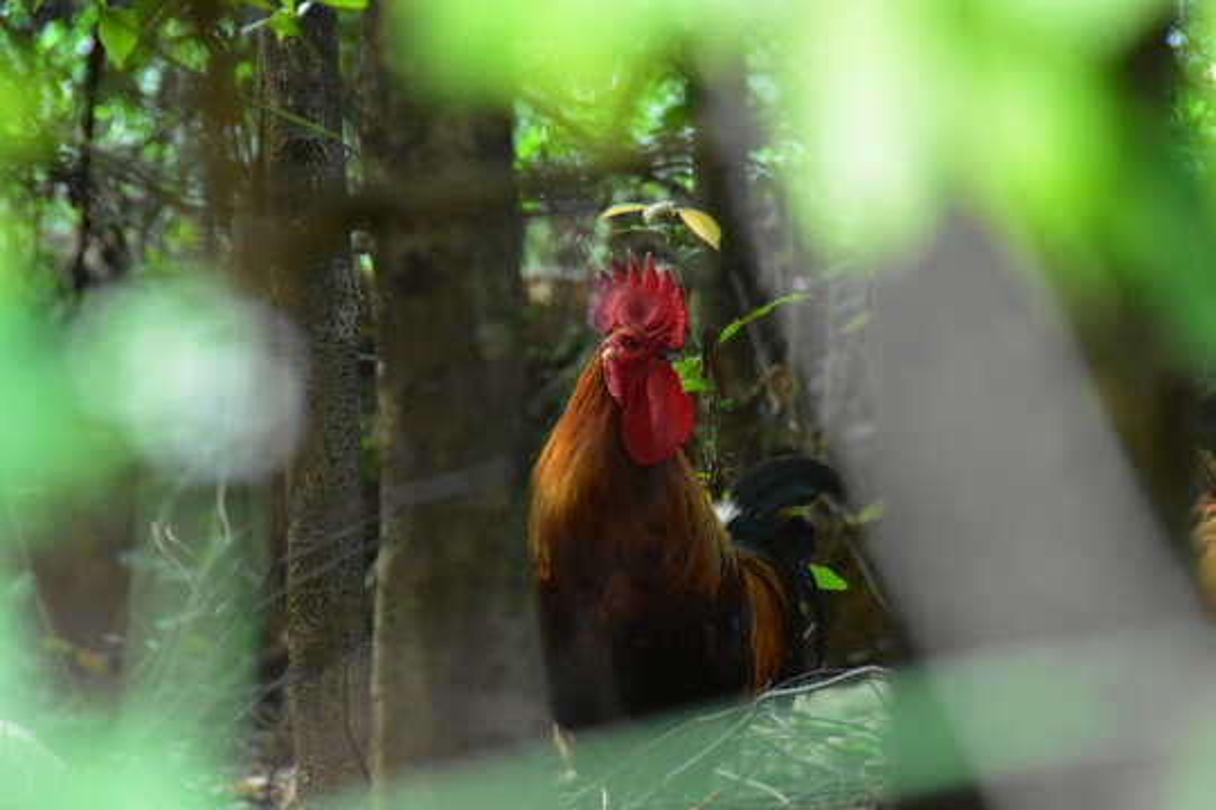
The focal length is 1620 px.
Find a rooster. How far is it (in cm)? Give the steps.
Pixel: (660, 532)
Edges: (620, 266), (683, 703)
Apparent size = √((683 − 620)² + (703 − 266)²) = 442 px
Actual size ≈ 32.0 cm
Distance = focal length × actual size ÷ apparent size = 1620 × 32.0 ÷ 442 = 117.3 cm
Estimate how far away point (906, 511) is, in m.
0.722
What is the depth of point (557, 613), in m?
1.168
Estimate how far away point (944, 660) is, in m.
0.727
